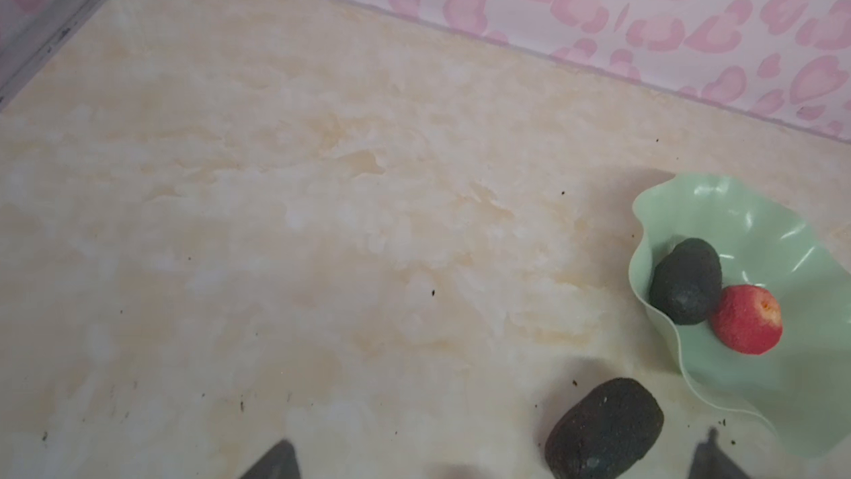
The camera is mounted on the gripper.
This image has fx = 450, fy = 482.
As seen from the wrist camera, should the red apple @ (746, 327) be pushed left or right so that it lines up with the gripper?
[A] left
[B] right
[A] left
which direction does the dark avocado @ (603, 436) need to be dragged to reach the red apple, right or left?
[A] right
[B] left
[A] right
Image-space vertical direction needed to move the red apple onto the dark avocado: up or down?
[A] up
[B] down
[B] down
Using the dark avocado as the anchor, say whether the fruit bowl @ (813, 386) is right or left of it in the image.
[A] right
[B] left
[A] right
